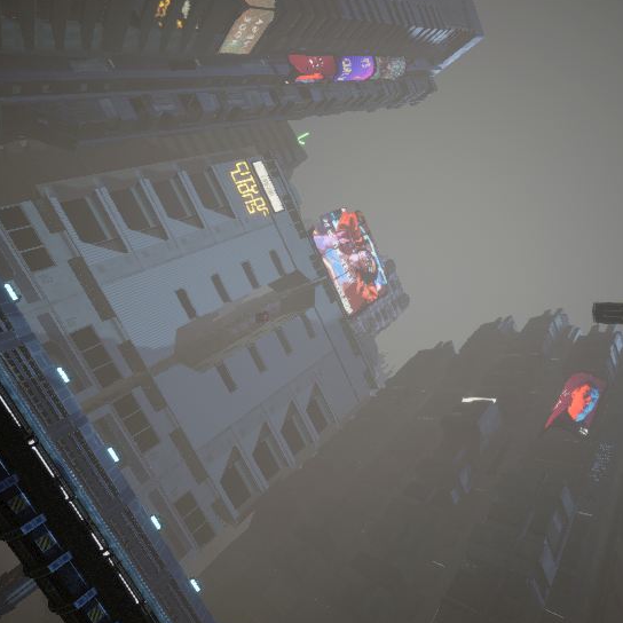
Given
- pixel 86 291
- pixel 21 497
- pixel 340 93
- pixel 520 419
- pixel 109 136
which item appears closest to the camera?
pixel 21 497

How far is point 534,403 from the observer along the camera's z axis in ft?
196

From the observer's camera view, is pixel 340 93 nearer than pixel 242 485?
No

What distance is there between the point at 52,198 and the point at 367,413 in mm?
62991

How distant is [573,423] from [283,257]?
52.2 meters

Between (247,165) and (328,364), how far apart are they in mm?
38241

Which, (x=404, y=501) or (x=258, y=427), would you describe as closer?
(x=404, y=501)

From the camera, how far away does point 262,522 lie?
58226mm

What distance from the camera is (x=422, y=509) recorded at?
4480 centimetres

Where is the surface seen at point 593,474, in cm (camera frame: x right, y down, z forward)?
(3427, 1985, 4266)

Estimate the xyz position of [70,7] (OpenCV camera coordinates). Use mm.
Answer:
(-24146, -30471, 38668)

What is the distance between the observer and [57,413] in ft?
74.2

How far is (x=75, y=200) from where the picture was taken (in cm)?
4885

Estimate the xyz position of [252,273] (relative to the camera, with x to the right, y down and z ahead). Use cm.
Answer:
(-983, -634, 6236)

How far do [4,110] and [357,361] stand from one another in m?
62.2

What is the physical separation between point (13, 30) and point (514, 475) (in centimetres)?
7189

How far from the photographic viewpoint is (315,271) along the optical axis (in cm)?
7027

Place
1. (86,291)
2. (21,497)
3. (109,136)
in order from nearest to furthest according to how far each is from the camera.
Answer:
(21,497)
(86,291)
(109,136)

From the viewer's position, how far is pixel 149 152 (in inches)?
2800

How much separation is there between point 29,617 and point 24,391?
3794 centimetres

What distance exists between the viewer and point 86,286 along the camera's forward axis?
50.0 m

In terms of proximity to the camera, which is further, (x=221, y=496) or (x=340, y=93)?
(x=340, y=93)

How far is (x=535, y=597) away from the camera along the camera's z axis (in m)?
31.4
